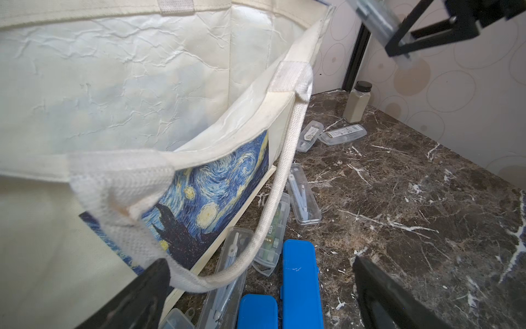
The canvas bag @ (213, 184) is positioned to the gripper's left.
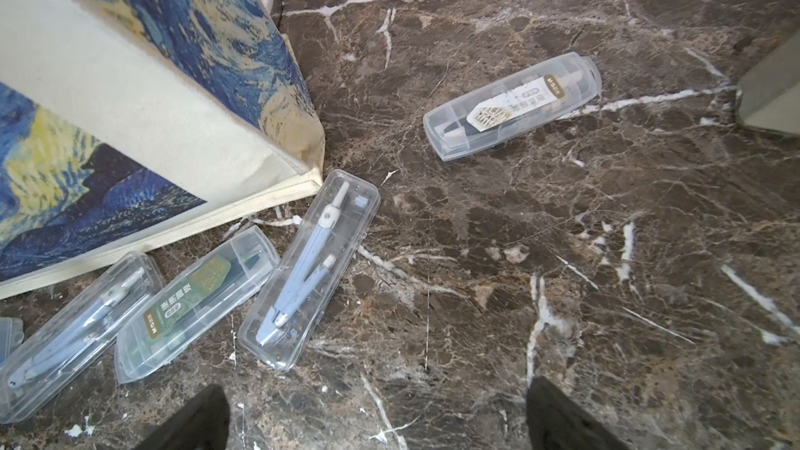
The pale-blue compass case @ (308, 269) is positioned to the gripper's left.
